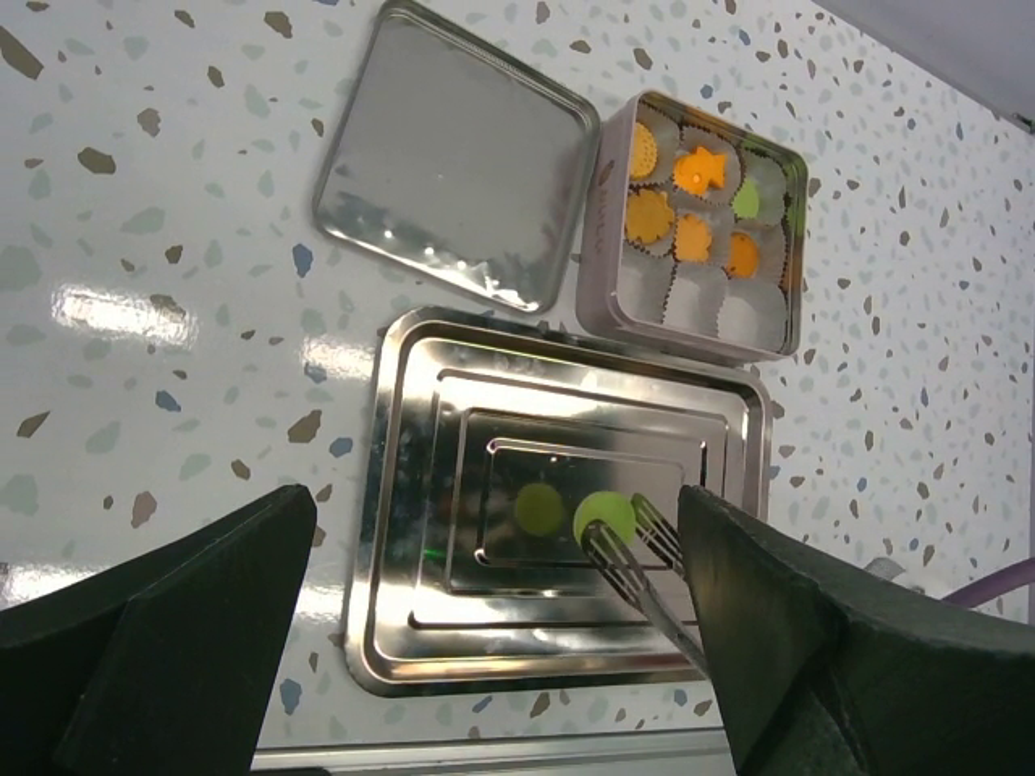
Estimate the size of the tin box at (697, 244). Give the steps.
Real size ≈ 20.1 cm
Edges: (680, 354), (717, 118)
Size in the image = sqrt((717 - 680)^2 + (354 - 118)^2) = 239 px
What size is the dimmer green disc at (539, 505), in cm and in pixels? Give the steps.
Real size ≈ 3.9 cm
Edges: (539, 482), (539, 535)
Size in the image = 535 - 482 = 53 px
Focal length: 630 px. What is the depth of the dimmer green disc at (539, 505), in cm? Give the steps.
Depth = focal length * real size / size in the image = 630 * 3.9 / 53 = 46.4 cm
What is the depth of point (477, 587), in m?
0.440
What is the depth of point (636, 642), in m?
0.493
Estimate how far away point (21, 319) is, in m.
0.341
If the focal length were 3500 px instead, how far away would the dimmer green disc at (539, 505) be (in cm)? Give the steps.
Depth = focal length * real size / size in the image = 3500 * 3.9 / 53 = 257.5 cm
